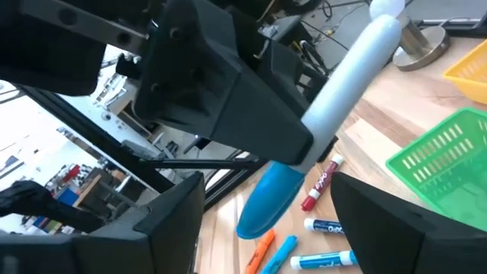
(1) how far up or down should you move the gripper, in its own frame, to line up on the blue-and-white marker at (315, 224), in cm?
Solution: 20.5 cm down
(2) Sideways move to line up with the blue marker at (290, 243), please. Give it in cm.
Solution: 6.4 cm right
(3) how far forward along the tool axis is the blue-and-white marker at (315, 224) relative to the finger tips
Give it in cm.
Solution: 21.6 cm
(4) Looking down the gripper's axis, how far ahead of the tips is the blue marker at (290, 243), in cm?
Solution: 21.8 cm
(5) Does reaching the blue-and-white marker at (315, 224) mean moving the hand left or right?
Solution: right
